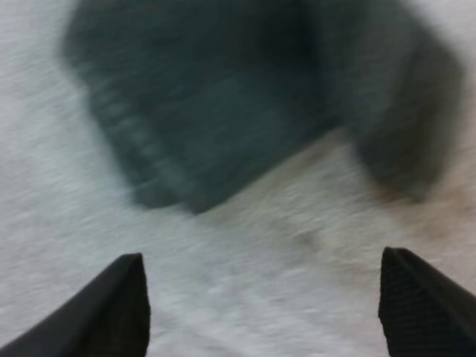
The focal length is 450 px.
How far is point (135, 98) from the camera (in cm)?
25.9
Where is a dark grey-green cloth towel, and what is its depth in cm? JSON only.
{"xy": [210, 89], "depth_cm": 25.6}
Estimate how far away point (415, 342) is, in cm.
9.9
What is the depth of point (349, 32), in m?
0.252
